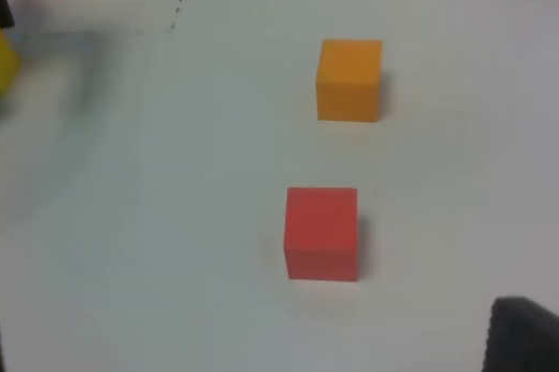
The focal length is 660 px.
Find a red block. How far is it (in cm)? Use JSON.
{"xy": [319, 242], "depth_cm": 36.2}
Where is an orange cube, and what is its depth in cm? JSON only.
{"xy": [349, 74], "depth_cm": 43.1}
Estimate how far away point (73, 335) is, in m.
0.390
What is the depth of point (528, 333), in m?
0.103
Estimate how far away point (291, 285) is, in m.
0.390
